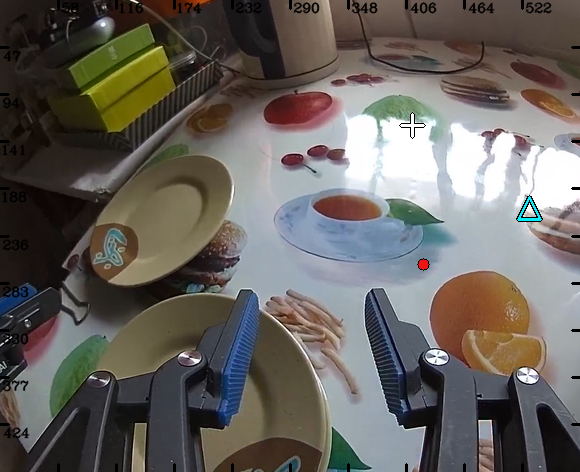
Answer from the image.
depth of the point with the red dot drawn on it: 18.7cm
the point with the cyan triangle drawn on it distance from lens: 18.9cm
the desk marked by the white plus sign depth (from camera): 28.1cm
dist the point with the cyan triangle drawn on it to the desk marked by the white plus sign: 14.4cm
